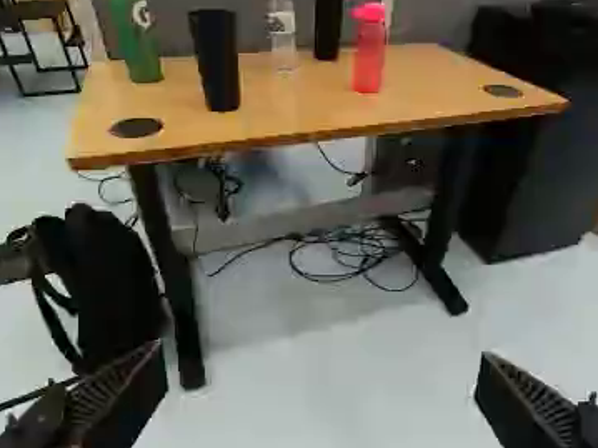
When shrinking the frame from the left edge only, which survives the crop longest, the black flask or the green bottle near x=134, y=25?
A. the black flask
B. the green bottle
A
Tap the black flask on its right side, camera view. Does the black flask end up closer or farther, relative to the black tumbler?
A. closer
B. farther
A
If the arm picks up objects in order from the right of the image to the left, which does it grab first, the pink bottle near x=370, y=49 or the black tumbler?
A. the black tumbler
B. the pink bottle
B
